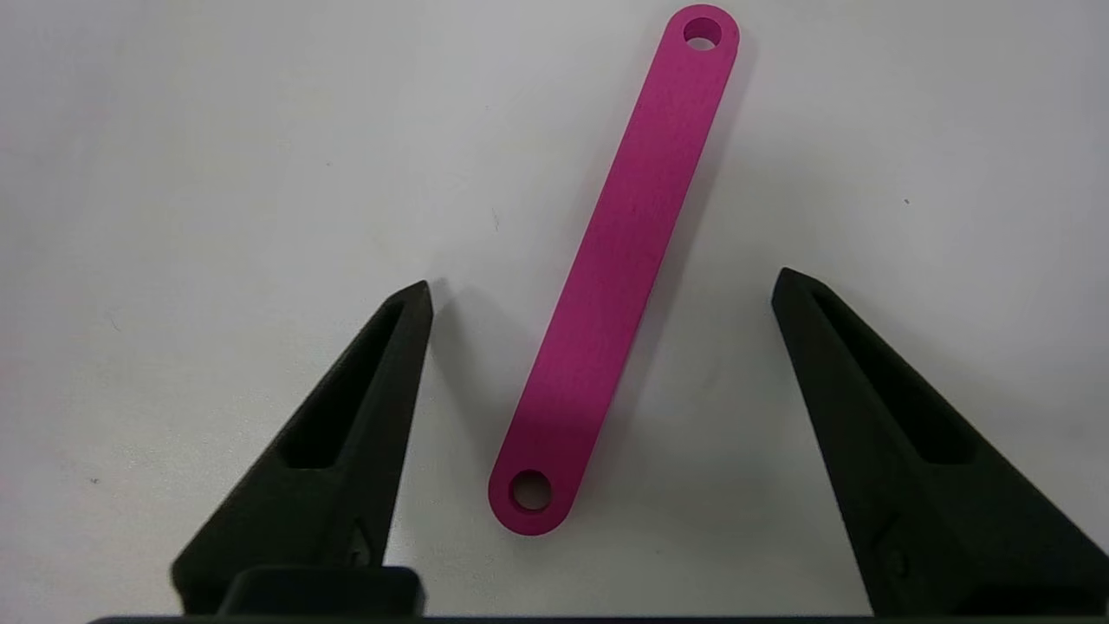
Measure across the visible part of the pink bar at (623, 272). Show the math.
True size ≈ 1.8 cm
Edge pixels: (577, 255), (652, 284)
Apparent size = √((652 − 577)² + (284 − 255)²) = 80 px
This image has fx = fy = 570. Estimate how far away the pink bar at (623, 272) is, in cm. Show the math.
Distance from the camera = focal length × true size / apparent size = 570 × 1.8 / 80 = 12.8 cm
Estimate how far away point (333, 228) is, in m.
0.141
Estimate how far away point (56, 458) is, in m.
0.133
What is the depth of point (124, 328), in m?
0.138
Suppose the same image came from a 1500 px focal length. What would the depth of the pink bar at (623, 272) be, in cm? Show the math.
Distance from the camera = focal length × true size / apparent size = 1500 × 1.8 / 80 = 33.8 cm
